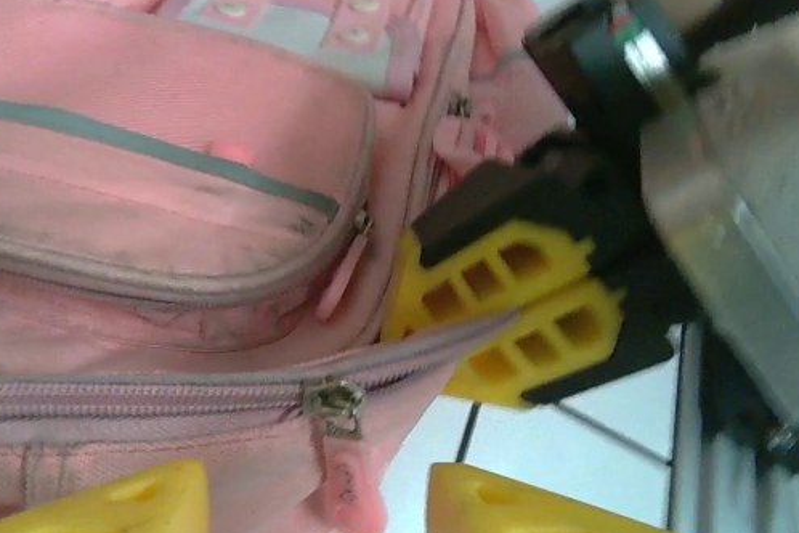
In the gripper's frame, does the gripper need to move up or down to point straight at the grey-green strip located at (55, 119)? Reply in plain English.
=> It's up.
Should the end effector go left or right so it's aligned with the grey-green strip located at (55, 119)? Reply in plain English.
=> It's left for the grey-green strip located at (55, 119).
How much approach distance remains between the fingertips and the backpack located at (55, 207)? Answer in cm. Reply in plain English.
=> 9.0 cm ahead.
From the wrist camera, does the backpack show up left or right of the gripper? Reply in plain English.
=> Looks like left.
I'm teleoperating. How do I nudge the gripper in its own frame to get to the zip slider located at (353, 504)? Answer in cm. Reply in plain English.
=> The gripper should go 0.9 cm to the right, 3.8 cm down and 3.3 cm forward.
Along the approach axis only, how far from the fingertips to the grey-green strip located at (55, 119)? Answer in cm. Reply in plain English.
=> About 12.5 cm.
